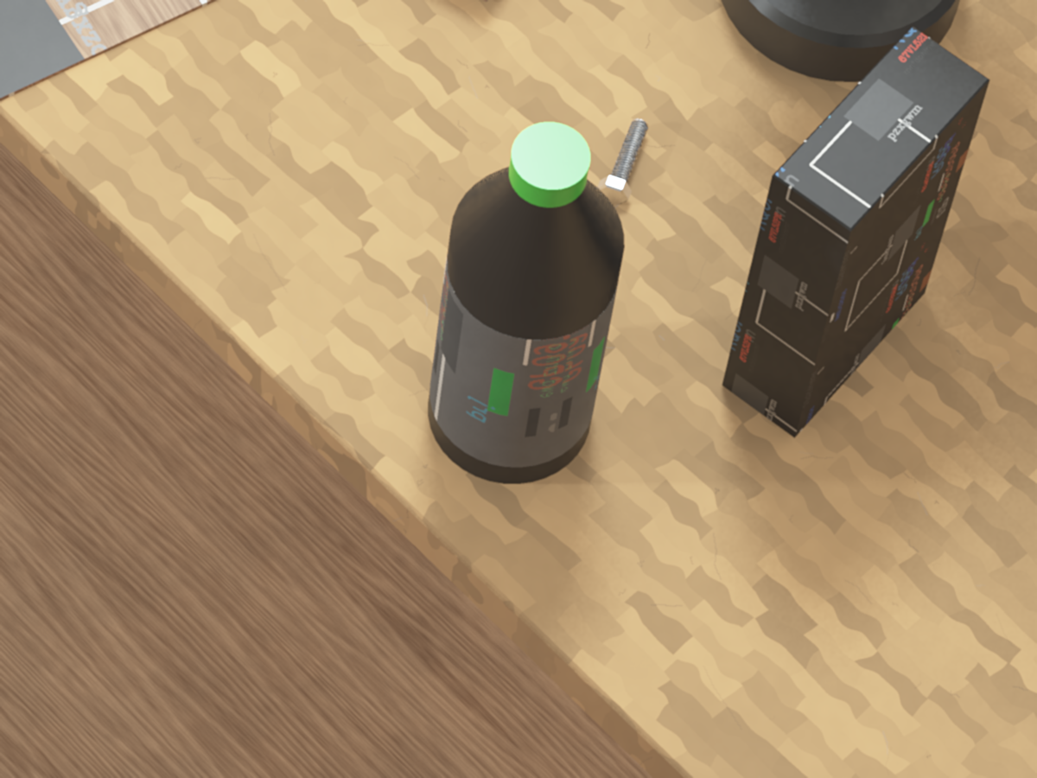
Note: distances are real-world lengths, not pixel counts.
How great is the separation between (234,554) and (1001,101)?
32.20 inches

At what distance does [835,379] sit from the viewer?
197.1cm

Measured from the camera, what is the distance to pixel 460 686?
272.9cm

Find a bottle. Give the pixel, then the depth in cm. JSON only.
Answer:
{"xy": [525, 312], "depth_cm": 183.3}

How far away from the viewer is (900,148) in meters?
1.850

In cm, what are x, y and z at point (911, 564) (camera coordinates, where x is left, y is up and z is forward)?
(-16.1, -7.2, 195.2)

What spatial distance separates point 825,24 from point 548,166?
0.917 ft

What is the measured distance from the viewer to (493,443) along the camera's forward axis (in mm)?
1926

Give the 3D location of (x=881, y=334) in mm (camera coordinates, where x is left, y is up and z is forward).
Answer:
(-152, 23, 1993)

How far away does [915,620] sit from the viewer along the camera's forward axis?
193.9 cm

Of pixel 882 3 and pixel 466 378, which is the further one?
pixel 882 3

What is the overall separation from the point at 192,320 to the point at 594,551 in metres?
0.202

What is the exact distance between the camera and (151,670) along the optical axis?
2.718m

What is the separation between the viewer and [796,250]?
1867 mm

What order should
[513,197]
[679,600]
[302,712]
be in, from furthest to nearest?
1. [302,712]
2. [679,600]
3. [513,197]

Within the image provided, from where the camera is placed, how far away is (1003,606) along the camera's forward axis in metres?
1.946

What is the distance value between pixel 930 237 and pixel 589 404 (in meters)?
0.158

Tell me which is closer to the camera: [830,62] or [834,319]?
[834,319]
